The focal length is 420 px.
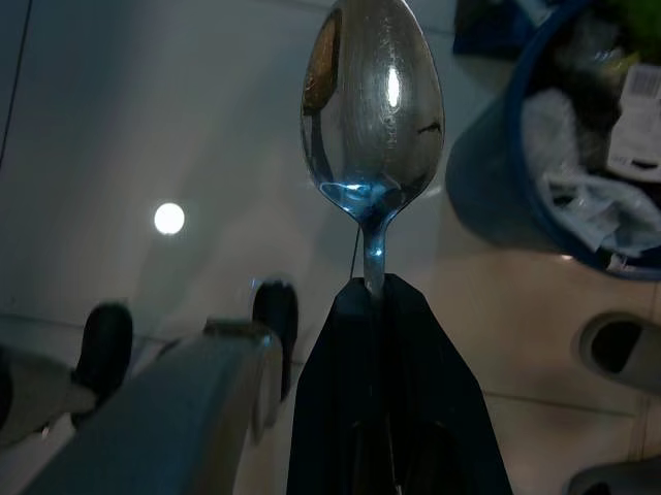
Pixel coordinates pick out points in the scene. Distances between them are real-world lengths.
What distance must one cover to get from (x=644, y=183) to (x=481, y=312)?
315 millimetres

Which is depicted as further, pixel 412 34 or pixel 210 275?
pixel 210 275

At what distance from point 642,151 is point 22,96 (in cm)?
85.4

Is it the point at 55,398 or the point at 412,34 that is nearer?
the point at 412,34

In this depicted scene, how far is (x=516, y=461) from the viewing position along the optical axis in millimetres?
711

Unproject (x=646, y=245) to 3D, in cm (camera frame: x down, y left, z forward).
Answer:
(0.2, -33.0, 44.5)

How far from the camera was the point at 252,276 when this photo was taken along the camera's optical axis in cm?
66.3

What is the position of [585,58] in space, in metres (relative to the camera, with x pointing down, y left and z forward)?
(-0.182, -0.246, 0.412)

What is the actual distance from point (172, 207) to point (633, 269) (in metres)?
0.60

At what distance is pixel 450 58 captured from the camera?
0.68m

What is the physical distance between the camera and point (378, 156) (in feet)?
0.37

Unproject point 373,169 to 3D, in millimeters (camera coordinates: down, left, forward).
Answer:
(-20, -11, 114)

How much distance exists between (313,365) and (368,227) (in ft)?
0.16

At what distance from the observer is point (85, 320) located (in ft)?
2.14

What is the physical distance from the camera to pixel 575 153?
1.394ft

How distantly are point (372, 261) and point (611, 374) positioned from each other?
770mm

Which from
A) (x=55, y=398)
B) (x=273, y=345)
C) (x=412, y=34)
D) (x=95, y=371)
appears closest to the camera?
(x=412, y=34)

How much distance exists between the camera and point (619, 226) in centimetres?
44.8

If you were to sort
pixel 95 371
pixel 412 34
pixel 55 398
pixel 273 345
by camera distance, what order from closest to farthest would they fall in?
pixel 412 34 < pixel 273 345 < pixel 55 398 < pixel 95 371

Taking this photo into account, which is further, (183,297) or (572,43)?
(183,297)

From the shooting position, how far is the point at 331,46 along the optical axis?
4.55 inches

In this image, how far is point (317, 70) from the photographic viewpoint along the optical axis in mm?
119

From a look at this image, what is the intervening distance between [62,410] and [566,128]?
0.65 meters
